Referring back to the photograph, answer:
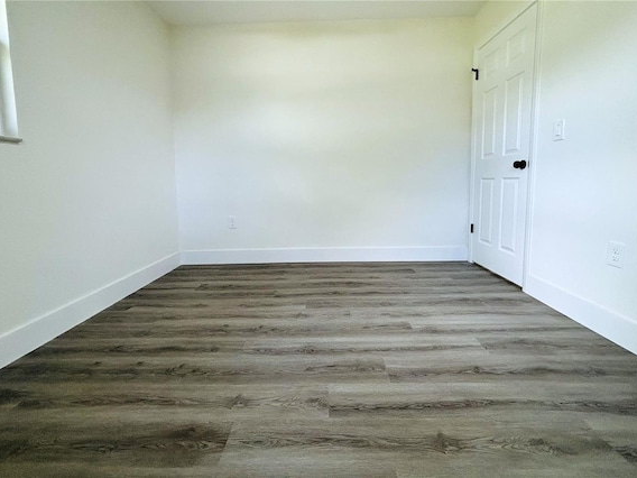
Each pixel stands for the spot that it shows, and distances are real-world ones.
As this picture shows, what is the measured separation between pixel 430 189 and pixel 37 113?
300 centimetres

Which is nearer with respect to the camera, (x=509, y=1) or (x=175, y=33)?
(x=509, y=1)

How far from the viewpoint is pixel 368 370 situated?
1.43 m

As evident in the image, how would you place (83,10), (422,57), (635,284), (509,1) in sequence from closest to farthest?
1. (635,284)
2. (83,10)
3. (509,1)
4. (422,57)

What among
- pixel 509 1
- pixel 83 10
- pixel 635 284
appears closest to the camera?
pixel 635 284

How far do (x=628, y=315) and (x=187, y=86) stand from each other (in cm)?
369

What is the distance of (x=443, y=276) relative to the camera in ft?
9.38

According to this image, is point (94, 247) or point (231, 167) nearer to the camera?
point (94, 247)

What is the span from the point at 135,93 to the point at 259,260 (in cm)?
179

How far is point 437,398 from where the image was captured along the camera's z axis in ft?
4.02

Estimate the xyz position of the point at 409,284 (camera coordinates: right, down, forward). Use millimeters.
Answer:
(711, 353, 2654)

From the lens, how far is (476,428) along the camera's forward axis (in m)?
1.08

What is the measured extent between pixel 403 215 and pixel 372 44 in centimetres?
165

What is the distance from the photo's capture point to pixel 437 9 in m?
2.99

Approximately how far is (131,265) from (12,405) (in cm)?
144

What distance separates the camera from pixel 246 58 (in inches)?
128

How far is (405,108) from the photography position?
327 cm

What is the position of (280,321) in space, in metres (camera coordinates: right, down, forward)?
(-0.22, 0.48, 1.98)

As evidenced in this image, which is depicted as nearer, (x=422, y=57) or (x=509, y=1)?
(x=509, y=1)

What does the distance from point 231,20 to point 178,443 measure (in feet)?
11.1

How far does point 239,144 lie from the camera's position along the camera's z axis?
3353 mm

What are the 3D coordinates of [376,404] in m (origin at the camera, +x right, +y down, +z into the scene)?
(0.20, 0.58, 1.20)

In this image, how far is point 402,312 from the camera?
2.07m
